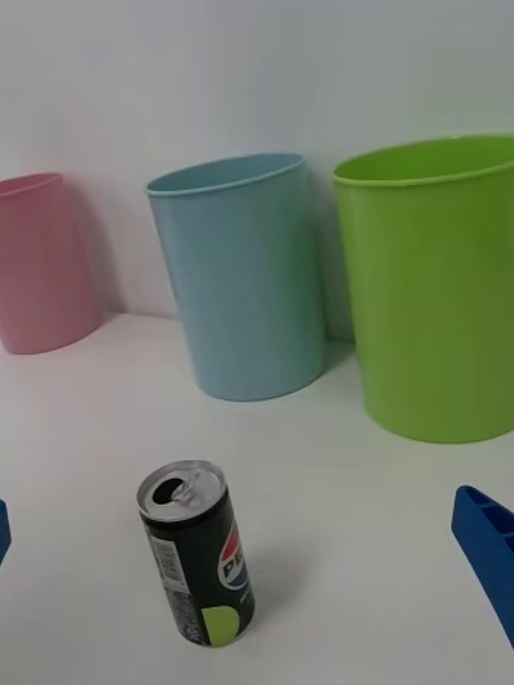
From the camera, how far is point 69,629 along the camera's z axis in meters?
0.39

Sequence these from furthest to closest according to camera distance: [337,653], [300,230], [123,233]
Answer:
1. [123,233]
2. [300,230]
3. [337,653]

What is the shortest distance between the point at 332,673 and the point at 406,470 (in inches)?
7.38

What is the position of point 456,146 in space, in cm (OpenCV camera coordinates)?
(17.4, -17.2, 53.3)

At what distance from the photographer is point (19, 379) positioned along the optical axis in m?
0.77

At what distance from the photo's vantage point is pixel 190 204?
53.5 cm

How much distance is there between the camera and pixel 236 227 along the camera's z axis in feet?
1.78

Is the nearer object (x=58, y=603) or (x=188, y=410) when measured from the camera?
(x=58, y=603)

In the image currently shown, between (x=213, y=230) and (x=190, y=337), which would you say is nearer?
(x=213, y=230)

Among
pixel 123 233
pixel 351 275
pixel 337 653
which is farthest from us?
pixel 123 233

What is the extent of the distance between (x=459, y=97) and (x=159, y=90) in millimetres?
345

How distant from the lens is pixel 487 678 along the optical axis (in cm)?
32.2

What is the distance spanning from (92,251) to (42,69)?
25.6 cm

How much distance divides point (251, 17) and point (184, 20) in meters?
0.09

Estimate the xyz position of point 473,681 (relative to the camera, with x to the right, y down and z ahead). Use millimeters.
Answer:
(115, 180, 322)

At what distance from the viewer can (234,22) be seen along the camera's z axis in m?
0.61

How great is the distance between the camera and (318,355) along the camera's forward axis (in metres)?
0.64

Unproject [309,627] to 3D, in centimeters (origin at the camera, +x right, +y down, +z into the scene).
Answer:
(3.2, 17.3, 36.6)

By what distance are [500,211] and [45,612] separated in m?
0.42

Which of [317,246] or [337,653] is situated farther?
[317,246]

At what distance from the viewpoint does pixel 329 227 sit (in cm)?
65.3

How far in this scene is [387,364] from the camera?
0.50m
